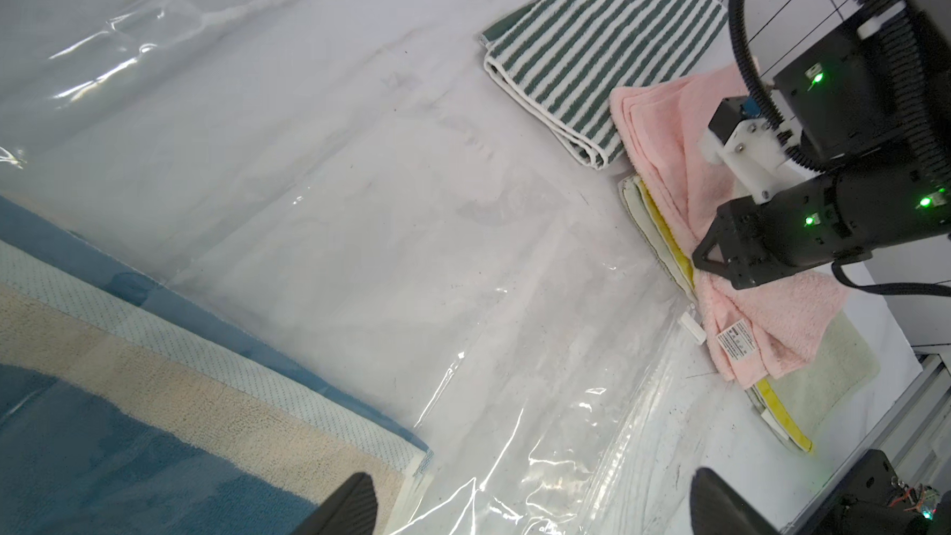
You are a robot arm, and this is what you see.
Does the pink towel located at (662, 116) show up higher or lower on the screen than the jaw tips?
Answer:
higher
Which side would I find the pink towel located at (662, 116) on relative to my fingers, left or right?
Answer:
right
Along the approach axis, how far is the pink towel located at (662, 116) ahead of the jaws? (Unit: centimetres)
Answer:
36 centimetres
